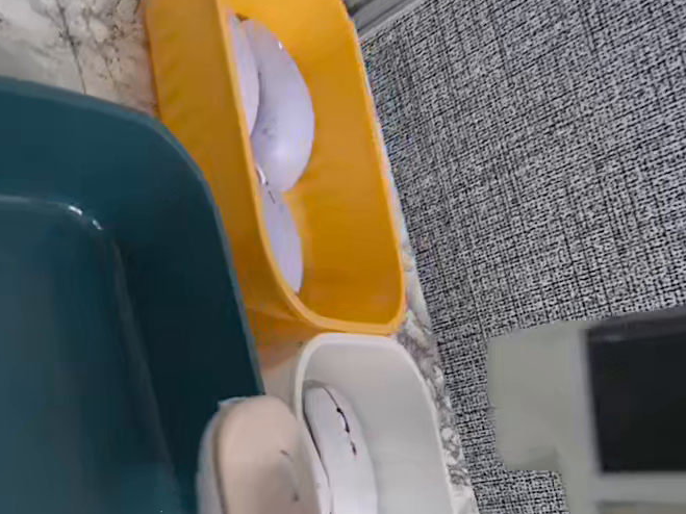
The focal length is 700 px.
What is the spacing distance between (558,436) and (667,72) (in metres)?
0.595

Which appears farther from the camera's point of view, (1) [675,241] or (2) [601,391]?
(1) [675,241]

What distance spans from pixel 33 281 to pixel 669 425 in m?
0.247

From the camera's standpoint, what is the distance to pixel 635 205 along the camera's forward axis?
69.3 cm

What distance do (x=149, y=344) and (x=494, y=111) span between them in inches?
19.40

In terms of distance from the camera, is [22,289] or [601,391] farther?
[22,289]

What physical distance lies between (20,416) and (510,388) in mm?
203

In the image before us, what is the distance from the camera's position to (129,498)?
306mm

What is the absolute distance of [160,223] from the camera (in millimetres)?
333

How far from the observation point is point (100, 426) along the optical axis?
303 mm

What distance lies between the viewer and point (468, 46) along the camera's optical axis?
75.4 centimetres

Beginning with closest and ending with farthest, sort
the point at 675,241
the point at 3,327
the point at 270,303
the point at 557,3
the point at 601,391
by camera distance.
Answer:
the point at 601,391
the point at 3,327
the point at 270,303
the point at 675,241
the point at 557,3

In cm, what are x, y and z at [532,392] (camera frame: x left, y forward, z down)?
(-3.5, 15.3, 2.7)

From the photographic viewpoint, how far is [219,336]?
0.315 meters

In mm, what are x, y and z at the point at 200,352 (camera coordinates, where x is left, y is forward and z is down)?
(66, 318, 41)

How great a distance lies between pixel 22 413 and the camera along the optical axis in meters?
0.269

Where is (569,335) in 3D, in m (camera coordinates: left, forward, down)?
(-0.041, 0.152, 0.016)

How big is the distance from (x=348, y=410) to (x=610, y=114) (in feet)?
1.227

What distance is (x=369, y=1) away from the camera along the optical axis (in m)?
0.772

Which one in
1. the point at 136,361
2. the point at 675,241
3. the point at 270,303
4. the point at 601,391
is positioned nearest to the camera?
the point at 601,391

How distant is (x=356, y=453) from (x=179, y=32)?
0.846 ft

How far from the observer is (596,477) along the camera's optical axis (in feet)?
0.489
